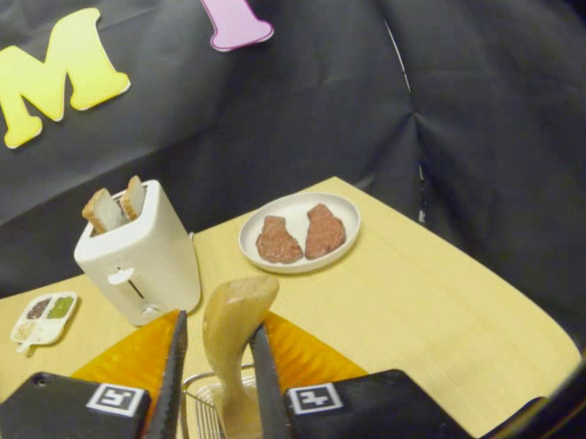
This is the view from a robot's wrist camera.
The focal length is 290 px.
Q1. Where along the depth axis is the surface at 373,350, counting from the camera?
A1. Around 27.5cm.

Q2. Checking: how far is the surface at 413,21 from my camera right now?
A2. Around 57.6cm.

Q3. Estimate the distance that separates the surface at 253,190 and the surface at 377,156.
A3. Around 40.5cm.

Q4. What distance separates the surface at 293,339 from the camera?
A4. Around 11.7cm.

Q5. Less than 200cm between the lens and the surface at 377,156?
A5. Yes.

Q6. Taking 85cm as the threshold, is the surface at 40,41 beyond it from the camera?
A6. No.

